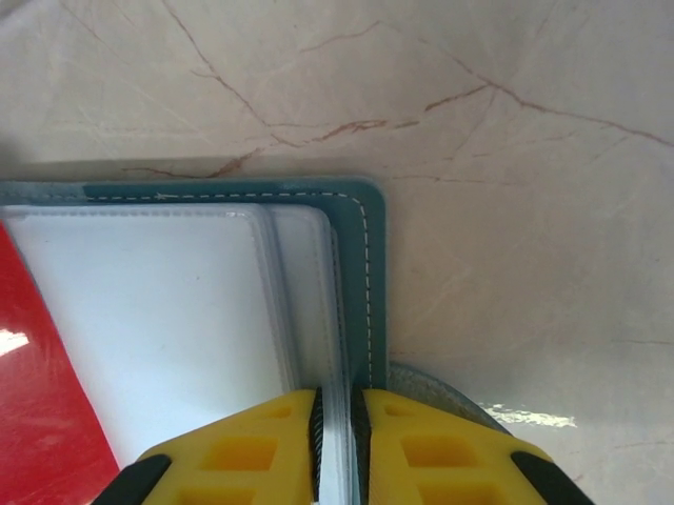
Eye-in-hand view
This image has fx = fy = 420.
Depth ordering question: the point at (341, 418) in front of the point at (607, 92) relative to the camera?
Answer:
No
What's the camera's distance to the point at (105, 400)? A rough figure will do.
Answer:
Roughly 10 centimetres
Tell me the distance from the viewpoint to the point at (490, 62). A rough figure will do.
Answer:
Roughly 6 centimetres
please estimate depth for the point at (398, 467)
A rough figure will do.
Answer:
Roughly 6 centimetres
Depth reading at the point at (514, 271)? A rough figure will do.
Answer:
Roughly 8 centimetres
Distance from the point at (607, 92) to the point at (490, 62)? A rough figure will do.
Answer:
Roughly 2 centimetres
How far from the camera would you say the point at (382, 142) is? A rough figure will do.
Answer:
Roughly 7 centimetres
